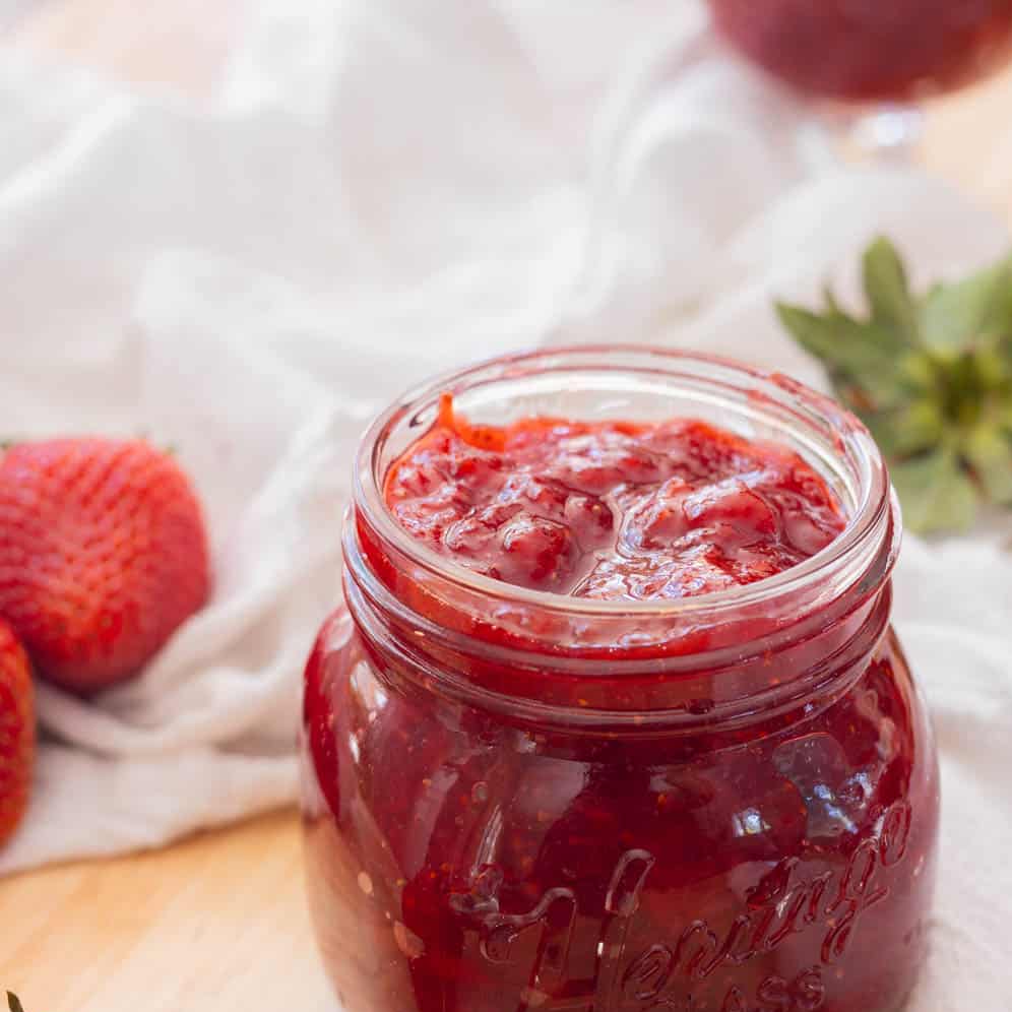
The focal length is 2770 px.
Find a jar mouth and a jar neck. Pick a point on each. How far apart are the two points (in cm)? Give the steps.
Jar mouth: pixel (647, 398), depth ≈ 40.7 cm
Jar neck: pixel (650, 635), depth ≈ 34.4 cm
Offset in the image plane ≈ 3.7 cm
Depth offset = 40.7 − 34.4 = 6.3 cm
Total distance = √(offset in the image plane² + depth offset²) = √(3.7² + 6.3²) = 7.3 cm
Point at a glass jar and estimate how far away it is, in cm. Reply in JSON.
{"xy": [618, 798], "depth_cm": 35.2}
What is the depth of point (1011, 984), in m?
0.40
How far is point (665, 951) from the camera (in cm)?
35.7
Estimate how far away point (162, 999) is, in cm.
41.0
